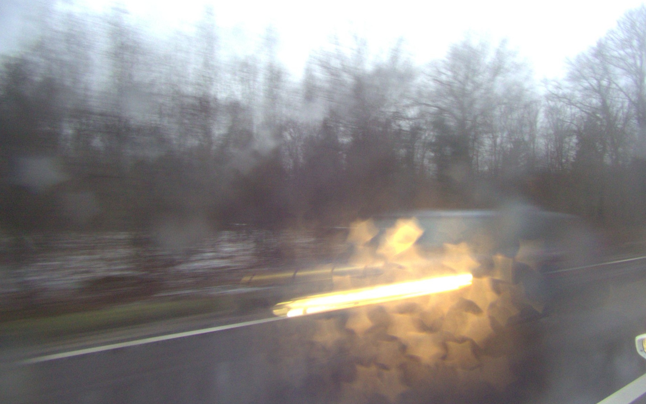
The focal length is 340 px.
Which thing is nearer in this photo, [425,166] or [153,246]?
[153,246]

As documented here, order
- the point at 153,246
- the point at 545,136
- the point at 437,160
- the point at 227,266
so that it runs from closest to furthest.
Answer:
the point at 153,246, the point at 227,266, the point at 437,160, the point at 545,136

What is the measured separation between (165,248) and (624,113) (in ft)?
111

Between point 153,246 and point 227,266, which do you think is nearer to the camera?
point 153,246

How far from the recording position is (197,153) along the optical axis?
9990 mm

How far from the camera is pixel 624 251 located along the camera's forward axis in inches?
488

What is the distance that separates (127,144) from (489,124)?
667 inches

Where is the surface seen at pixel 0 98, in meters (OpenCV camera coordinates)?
(-8.18, -2.52, 8.63)

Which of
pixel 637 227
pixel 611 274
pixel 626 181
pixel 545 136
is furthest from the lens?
pixel 626 181

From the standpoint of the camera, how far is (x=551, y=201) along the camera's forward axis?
2019 cm

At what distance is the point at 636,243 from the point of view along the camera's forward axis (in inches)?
562

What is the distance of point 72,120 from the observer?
8834 mm

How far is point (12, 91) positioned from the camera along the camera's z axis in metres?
8.72

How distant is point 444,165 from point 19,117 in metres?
18.6

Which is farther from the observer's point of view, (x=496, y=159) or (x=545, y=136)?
(x=545, y=136)

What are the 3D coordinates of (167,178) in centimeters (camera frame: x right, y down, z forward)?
(-463, -66, 1015)

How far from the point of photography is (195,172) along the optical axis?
10330 millimetres

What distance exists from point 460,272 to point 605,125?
99.3ft

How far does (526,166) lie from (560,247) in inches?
819

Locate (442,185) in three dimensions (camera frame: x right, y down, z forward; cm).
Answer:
(705, -95, 2027)

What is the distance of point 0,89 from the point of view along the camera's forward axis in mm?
8679

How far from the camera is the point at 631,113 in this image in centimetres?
2845

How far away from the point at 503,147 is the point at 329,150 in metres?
10.5
